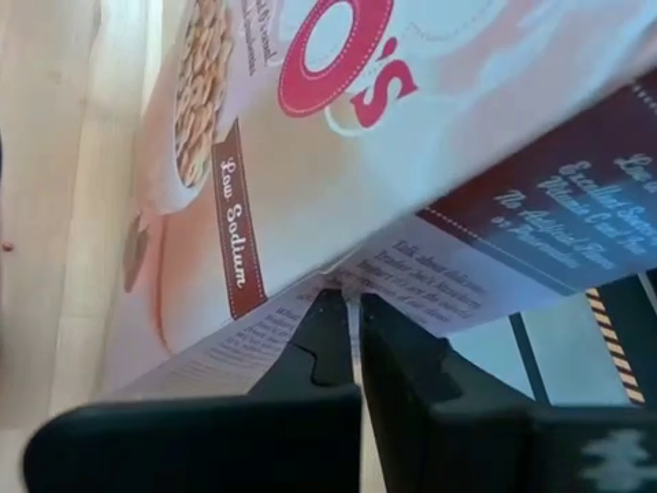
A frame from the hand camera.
- What's the depth of the point at x=574, y=393 in this frame, in meters?
- approx. 1.70m
- Which is the more faraway one, the point at x=515, y=340 or the point at x=71, y=99?
- the point at x=515, y=340
- distance from the point at x=80, y=140 to the point at x=515, y=340, in meters?
- approx. 1.70m
- What's the straight distance from the point at x=118, y=123 over to the point at x=642, y=295, in meters?
- approx. 2.58m
- Which is nearer in depth, the point at x=80, y=140 or the point at x=642, y=295?
- the point at x=80, y=140
- Please give distance of the point at x=574, y=393 from the point at x=71, y=99. Give it in meters.
- approx. 1.91m
